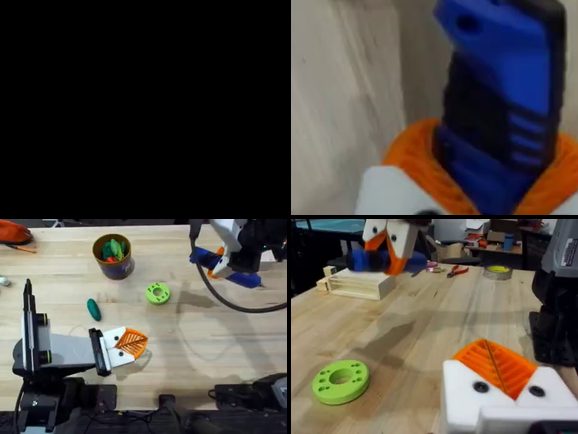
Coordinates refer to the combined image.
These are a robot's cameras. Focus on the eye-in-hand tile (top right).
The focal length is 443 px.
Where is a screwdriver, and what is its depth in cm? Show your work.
Pixel: (500, 96)
Edge pixels: (441, 123), (558, 123)
Size in pixels = 558 - 441 = 117 px
True size ~ 4.5 cm
Distance = focal length * true size / size in pixels = 443 * 4.5 / 117 = 17.0 cm
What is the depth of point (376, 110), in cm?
34.2
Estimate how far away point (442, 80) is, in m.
0.349
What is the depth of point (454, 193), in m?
0.156
